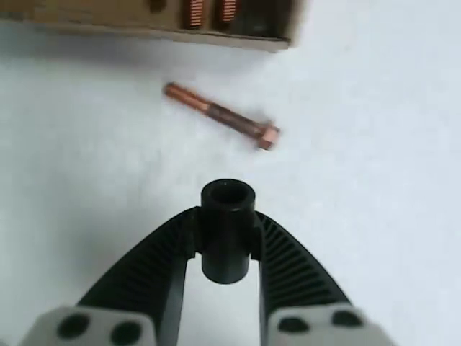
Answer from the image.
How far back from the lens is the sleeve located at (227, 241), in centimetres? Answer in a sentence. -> Looking through the camera, the sleeve located at (227, 241) is about 12.2 cm away.
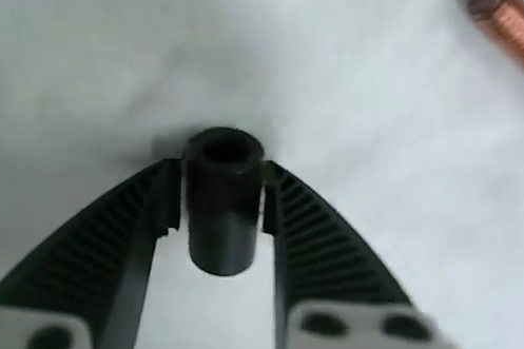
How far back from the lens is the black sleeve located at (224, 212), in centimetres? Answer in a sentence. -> Looking through the camera, the black sleeve located at (224, 212) is about 11.7 cm away.
